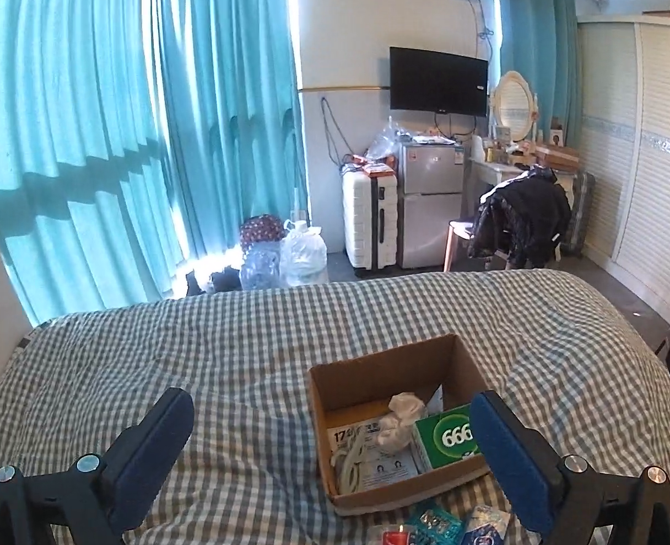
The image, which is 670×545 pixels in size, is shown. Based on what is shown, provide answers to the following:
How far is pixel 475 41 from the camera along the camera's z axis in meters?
1.836

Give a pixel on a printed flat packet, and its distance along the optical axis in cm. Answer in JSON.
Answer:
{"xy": [377, 461], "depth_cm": 40.2}

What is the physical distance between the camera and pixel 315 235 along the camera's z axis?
182.8 centimetres

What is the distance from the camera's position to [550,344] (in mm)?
548

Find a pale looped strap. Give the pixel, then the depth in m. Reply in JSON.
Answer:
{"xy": [350, 461], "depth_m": 0.379}

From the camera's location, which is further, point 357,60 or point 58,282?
point 357,60

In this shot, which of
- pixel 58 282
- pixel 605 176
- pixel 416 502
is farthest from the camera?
pixel 605 176

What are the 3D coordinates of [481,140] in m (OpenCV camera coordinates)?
(0.984, -0.906, 2.028)

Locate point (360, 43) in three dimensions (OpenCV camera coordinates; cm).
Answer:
(16.2, -146.4, 181.1)

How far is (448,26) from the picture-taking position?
5.818ft

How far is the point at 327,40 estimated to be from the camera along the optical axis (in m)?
1.785

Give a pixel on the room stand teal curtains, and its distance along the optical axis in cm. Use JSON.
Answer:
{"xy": [124, 138], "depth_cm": 135.1}

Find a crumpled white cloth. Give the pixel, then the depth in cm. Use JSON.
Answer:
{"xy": [399, 417], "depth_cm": 43.4}

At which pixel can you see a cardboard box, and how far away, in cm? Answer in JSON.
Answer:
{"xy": [387, 386], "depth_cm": 48.1}

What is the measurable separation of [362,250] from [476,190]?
0.906 m

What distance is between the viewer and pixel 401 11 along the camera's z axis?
171.4 centimetres

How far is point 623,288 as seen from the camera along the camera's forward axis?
1.845 metres

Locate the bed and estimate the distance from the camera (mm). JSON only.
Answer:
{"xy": [234, 347], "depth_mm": 598}

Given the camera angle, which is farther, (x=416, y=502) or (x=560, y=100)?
(x=560, y=100)

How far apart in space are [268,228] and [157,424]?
2.161 meters

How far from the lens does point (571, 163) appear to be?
184.6cm

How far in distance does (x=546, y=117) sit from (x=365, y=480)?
2.756 metres

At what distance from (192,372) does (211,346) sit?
0.217 feet
